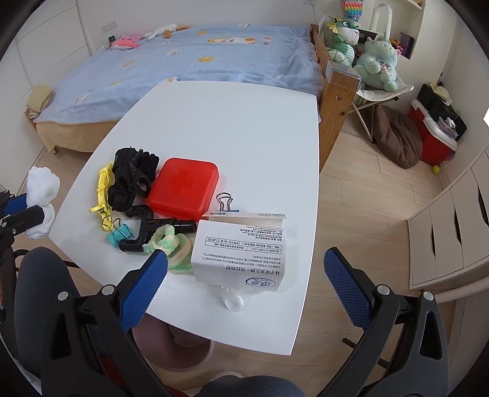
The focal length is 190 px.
What gripper opening do I need for the white box? Measure in millimeters.
Approximately 63 millimeters.
